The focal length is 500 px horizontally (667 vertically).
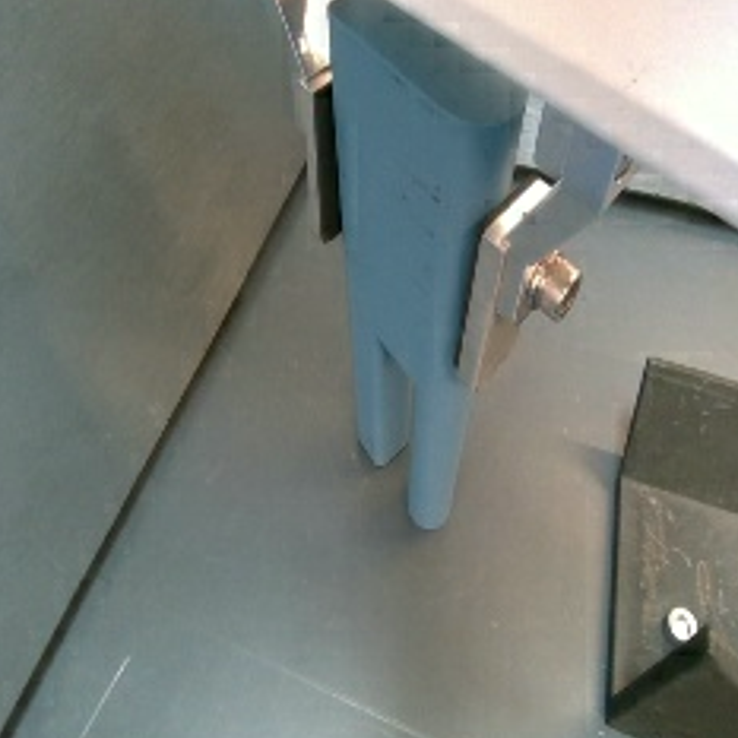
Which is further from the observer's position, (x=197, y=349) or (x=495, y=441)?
(x=197, y=349)

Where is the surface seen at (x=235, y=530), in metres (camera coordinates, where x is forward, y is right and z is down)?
(0.221, -0.059, 0.054)

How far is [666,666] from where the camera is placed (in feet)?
0.456

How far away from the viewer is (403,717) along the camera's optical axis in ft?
0.602

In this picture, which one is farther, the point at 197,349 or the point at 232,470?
the point at 197,349

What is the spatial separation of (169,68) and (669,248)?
29.3 cm

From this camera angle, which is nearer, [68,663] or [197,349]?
[68,663]

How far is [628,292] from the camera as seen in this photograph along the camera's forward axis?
27.3cm

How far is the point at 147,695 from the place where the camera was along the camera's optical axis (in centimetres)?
19.1

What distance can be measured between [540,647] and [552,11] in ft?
0.582

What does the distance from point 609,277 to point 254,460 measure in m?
0.208

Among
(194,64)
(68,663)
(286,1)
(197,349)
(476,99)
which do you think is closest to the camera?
(476,99)

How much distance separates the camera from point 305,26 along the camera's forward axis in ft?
0.424

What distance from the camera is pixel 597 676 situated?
0.186 meters

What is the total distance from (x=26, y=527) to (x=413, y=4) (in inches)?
8.08

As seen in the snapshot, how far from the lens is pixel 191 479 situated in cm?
23.4

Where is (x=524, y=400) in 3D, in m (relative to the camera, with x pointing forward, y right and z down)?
(0.244, 0.077, 0.012)

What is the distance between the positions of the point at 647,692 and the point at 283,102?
0.304m

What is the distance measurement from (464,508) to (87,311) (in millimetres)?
181

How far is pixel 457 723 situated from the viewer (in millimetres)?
181

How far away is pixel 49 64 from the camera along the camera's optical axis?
0.747 feet

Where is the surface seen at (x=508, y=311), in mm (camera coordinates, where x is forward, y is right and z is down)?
(118, 33, -10)

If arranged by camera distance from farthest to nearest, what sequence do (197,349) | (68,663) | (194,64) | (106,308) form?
(194,64) > (197,349) > (106,308) > (68,663)
